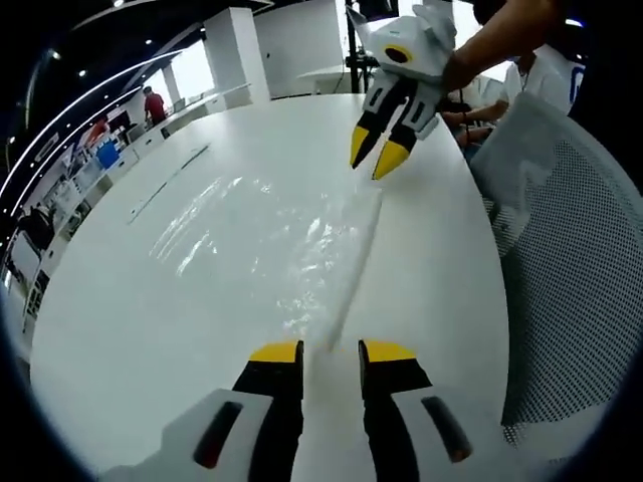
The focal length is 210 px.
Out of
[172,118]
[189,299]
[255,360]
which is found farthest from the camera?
[172,118]

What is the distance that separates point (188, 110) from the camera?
211.6 centimetres

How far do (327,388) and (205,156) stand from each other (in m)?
0.520

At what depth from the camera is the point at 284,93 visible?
4.137m

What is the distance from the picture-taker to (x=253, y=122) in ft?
1.790

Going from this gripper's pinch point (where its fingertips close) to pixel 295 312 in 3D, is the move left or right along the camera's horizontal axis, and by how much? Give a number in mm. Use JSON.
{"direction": "left", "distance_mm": 22}

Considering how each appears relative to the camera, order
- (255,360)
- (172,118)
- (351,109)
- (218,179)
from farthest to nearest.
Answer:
1. (172,118)
2. (351,109)
3. (218,179)
4. (255,360)

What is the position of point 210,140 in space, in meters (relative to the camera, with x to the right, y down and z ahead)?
(-0.348, -0.303, 0.510)

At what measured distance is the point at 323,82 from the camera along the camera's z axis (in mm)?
2023

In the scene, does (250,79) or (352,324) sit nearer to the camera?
(352,324)

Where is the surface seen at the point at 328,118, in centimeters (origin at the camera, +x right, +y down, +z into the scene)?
(0.2, -30.1, 45.8)

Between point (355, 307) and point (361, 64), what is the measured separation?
92.2 cm

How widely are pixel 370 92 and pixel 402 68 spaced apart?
55 millimetres

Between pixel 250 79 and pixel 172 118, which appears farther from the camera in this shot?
pixel 250 79

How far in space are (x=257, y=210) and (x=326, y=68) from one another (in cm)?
316.3

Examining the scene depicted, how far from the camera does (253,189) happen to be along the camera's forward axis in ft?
0.924

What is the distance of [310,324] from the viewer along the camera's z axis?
15.2cm

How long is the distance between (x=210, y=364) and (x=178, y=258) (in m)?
0.141

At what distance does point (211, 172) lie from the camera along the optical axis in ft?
1.146

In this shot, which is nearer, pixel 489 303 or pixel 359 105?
pixel 489 303

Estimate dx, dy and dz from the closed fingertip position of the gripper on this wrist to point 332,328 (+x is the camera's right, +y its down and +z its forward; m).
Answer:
(0.006, 0.014, 0.024)

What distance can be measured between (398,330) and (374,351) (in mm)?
60

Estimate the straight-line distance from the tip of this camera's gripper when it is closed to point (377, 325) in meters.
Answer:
0.046

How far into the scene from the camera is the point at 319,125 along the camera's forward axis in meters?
0.429

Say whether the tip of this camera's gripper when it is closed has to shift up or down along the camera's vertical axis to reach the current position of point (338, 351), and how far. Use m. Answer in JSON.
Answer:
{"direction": "down", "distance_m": 0.027}

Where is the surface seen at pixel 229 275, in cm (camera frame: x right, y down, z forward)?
(-9.5, 3.3, 18.9)

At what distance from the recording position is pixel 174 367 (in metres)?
0.127
